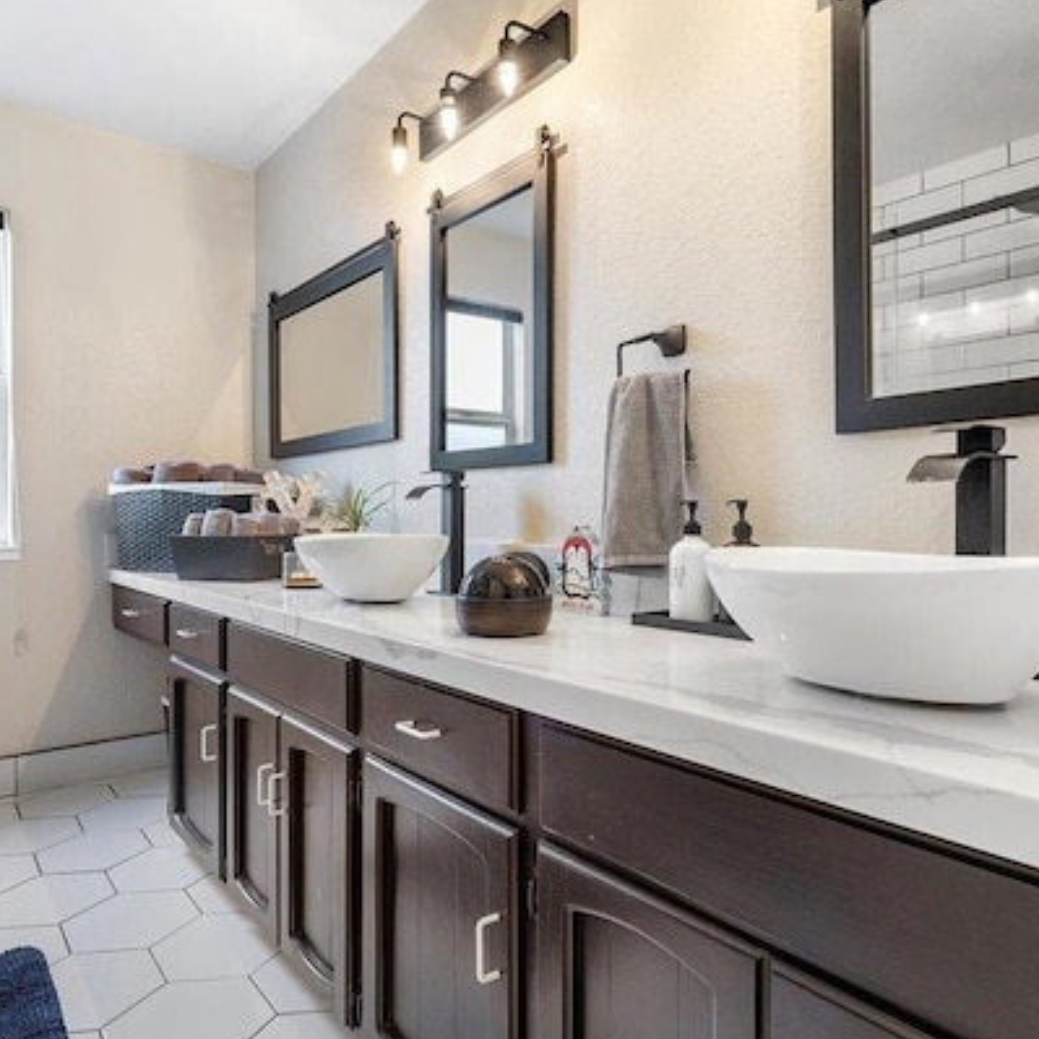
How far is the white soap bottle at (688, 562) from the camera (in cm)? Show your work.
Endpoints: (689, 500), (692, 622)
Actual span ≈ 21.6 cm
Span in the image = √((692 − 689)² + (622 − 500)²) = 122 px
Focal length ≈ 800 px
Depth = focal length × actual span ÷ span in the image = 800 × 21.6 ÷ 122 = 141.6 cm
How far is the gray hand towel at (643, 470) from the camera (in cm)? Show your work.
Endpoints: (650, 370), (640, 567)
Actual span ≈ 37.9 cm
Span in the image = √((650 − 640)² + (567 − 370)²) = 197 px
Depth = focal length × actual span ÷ span in the image = 800 × 37.9 ÷ 197 = 153.9 cm
